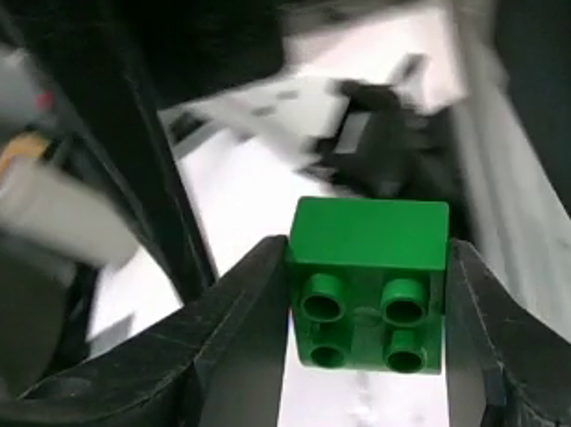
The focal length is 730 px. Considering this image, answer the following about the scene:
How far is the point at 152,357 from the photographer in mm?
90

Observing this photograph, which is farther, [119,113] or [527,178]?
[527,178]

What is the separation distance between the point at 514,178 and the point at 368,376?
0.201 metres

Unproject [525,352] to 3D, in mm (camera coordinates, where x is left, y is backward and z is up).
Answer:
(-29, -85, -17)

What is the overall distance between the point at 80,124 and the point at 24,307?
204.6 cm

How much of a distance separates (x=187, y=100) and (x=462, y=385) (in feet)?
0.383

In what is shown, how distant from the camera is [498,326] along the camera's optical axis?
0.310ft

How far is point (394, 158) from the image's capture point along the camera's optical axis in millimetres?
522

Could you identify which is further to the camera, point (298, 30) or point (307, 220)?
point (298, 30)

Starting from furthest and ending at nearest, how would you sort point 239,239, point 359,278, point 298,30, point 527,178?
point 239,239
point 527,178
point 298,30
point 359,278

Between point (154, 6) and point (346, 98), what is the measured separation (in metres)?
0.354

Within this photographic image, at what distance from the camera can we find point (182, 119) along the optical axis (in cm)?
109.8

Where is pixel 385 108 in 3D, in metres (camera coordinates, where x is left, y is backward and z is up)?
(-0.073, -0.520, 0.077)

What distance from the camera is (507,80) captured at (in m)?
0.185

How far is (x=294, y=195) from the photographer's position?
0.785m

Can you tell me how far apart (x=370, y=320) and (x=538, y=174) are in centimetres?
45.0

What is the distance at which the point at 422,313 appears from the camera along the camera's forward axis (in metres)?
0.138

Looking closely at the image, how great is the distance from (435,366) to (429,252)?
0.027 meters

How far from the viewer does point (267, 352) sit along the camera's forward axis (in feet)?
0.402

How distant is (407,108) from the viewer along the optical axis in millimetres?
532

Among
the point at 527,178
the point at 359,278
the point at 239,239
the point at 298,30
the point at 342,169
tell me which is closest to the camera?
the point at 359,278

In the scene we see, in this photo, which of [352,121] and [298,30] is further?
[352,121]

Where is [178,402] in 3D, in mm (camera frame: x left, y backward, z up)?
(11, -79, -19)
